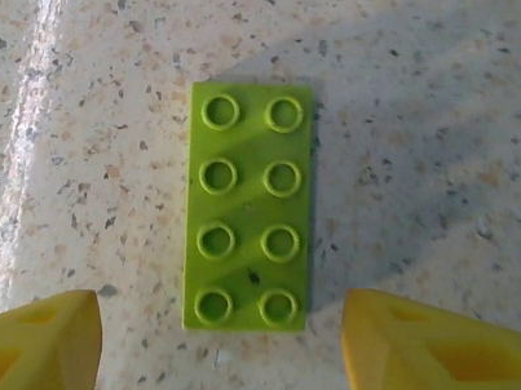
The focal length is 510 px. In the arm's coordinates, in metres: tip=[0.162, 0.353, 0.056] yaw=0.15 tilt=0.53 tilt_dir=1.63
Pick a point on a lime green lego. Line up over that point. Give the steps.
Lime green lego: pixel (250, 162)
Spot straight below the gripper: (212, 275)
Gap right in the picture ≈ 0.009 m
Gap up in the picture ≈ 0.028 m
Picture right, in the arm's axes = (cos(yaw), sin(yaw)) = (cos(0.15), sin(0.15)) = (0.989, 0.149)
Picture up, in the arm's axes = (-sin(yaw), cos(yaw)) = (-0.149, 0.989)
Move = gap right * picture right + gap up * picture up = 0.009 * (0.989, 0.149) + 0.028 * (-0.149, 0.989) = (0.005, 0.029) m
Target = tip + move = (0.162, 0.353) + (0.005, 0.029) = (0.167, 0.382) m
Length of the move = sqrt(0.005^2 + 0.029^2) = 0.029 m
Lined up to begin with (within 0.02 m)? 0.029 >= 0.02, so no
